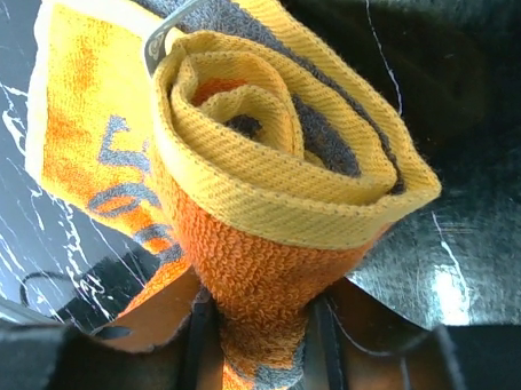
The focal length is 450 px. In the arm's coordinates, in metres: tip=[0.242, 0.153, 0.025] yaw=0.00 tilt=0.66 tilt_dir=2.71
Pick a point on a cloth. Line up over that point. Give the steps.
Cloth: pixel (257, 167)
Where the gripper would land: (291, 220)
Error right in the image ≈ 0.024 m (measured parallel to the ground, though from here the point appears left of the landing spot)
Error up in the image ≈ 0.058 m
Image right, in the arm's axes = (cos(yaw), sin(yaw)) = (cos(0.00), sin(0.00)) = (1.000, 0.000)
Image up, in the arm's axes = (-sin(yaw), cos(yaw)) = (0.000, 1.000)
Move = error right * image right + error up * image up = 0.024 * (1.000, 0.000) + 0.058 * (0.000, 1.000) = (0.024, 0.058) m
Goal = tip + move = (0.242, 0.153) + (0.024, 0.058) = (0.266, 0.211) m
Length of the move = sqrt(0.024^2 + 0.058^2) = 0.063 m
Lined up before moving (within 0.02 m)? 0.063 >= 0.02, so no
